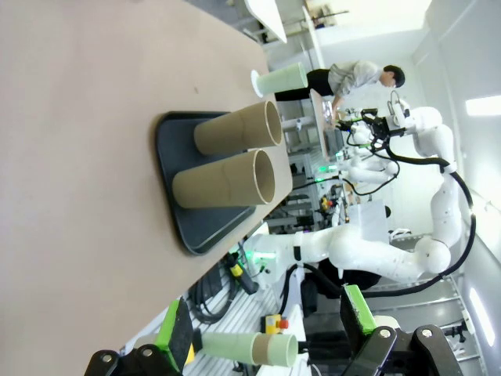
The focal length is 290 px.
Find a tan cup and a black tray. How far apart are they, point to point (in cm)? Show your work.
Tan cup: pixel (253, 127), depth ~ 48.2 cm
Black tray: pixel (202, 227), depth ~ 53.6 cm
Gap across the image ~ 20.3 cm
Depth gap = 53.6 - 48.2 = 5.4 cm
Distance = sqrt(gap across the image**2 + depth gap**2) = sqrt(20.3**2 + 5.4**2) = 21.0 cm
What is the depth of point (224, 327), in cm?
80.9
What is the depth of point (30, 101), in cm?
24.5
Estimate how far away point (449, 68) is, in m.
2.96
